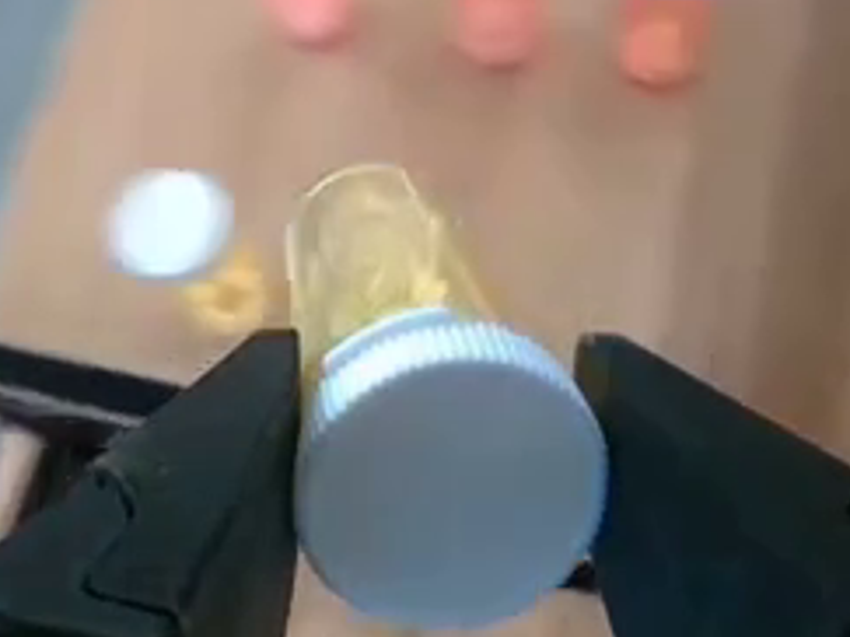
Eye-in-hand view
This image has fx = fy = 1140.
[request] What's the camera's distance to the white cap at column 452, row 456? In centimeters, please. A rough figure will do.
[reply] The white cap at column 452, row 456 sits about 9 centimeters away.
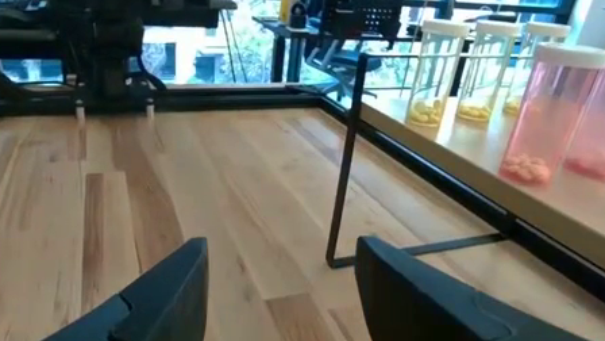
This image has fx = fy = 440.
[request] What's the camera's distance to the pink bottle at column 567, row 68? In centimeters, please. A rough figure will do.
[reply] The pink bottle at column 567, row 68 sits about 19 centimeters away.
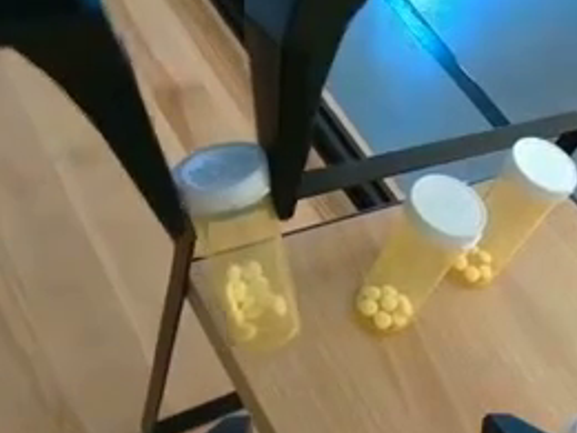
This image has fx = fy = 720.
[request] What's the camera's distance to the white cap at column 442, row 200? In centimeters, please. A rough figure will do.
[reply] The white cap at column 442, row 200 sits about 23 centimeters away.
